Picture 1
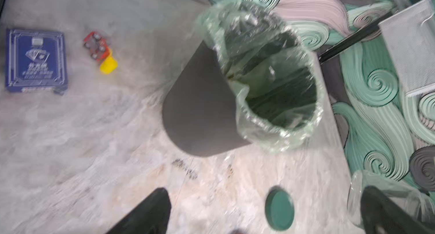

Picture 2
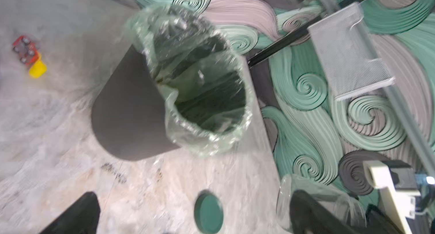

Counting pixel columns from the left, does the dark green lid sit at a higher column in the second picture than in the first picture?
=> No.
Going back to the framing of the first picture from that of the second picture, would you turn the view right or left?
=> Left.
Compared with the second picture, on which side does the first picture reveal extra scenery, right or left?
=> Left.
